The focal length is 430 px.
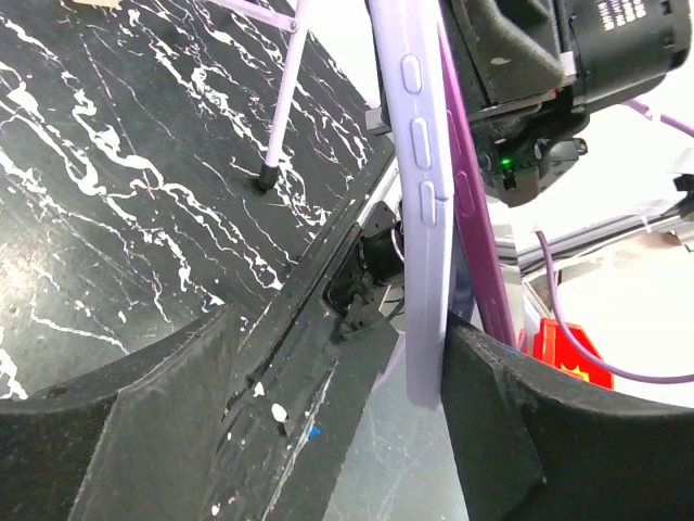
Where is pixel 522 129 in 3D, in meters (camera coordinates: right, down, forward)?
(0.115, -0.084, 0.264)

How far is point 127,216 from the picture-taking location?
13.43 inches

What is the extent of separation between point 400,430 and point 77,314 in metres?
0.34

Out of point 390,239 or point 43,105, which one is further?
point 390,239

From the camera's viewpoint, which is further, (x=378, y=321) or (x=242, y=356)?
(x=378, y=321)

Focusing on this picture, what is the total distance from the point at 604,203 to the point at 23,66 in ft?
1.68

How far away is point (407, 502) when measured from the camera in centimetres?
44.3

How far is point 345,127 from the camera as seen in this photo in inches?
23.63

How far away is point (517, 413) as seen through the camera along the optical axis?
0.266 feet

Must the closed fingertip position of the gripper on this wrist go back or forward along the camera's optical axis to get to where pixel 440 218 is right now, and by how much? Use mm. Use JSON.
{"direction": "back", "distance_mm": 47}

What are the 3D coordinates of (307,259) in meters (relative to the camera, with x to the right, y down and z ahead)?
(-0.035, -0.004, 0.466)

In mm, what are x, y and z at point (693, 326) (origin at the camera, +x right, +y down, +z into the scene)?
(968, 170, 1146)

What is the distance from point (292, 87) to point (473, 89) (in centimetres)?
29.1

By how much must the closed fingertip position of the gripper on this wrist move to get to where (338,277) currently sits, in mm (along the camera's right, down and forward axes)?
(2, -3, 331)

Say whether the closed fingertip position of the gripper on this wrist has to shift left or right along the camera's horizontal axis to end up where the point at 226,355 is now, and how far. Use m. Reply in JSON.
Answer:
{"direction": "left", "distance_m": 0.035}

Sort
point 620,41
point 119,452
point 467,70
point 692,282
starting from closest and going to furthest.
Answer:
point 119,452 < point 467,70 < point 620,41 < point 692,282

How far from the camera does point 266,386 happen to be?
0.38 meters

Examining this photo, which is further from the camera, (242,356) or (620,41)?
(242,356)

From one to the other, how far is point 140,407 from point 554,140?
0.28 meters

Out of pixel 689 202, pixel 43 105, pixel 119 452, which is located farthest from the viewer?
pixel 689 202

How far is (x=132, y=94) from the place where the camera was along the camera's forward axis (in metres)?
0.38

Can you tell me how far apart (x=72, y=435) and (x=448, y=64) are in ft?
0.34

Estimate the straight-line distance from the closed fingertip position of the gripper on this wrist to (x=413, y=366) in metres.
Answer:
0.03

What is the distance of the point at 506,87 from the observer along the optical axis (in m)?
0.13

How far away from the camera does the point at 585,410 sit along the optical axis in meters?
0.06

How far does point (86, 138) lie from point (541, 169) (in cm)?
34.5

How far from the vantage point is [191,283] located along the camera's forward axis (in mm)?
360
